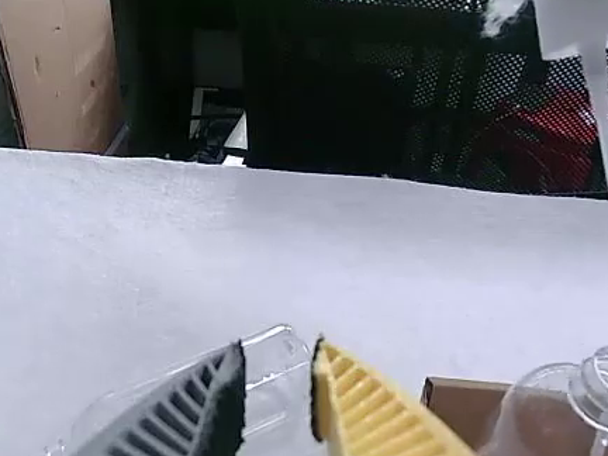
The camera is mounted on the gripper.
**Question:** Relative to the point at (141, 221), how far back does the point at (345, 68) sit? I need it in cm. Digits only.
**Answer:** 14.8

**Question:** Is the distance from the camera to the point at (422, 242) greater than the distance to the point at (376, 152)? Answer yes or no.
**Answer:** No

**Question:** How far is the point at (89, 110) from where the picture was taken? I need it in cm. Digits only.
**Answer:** 115.9

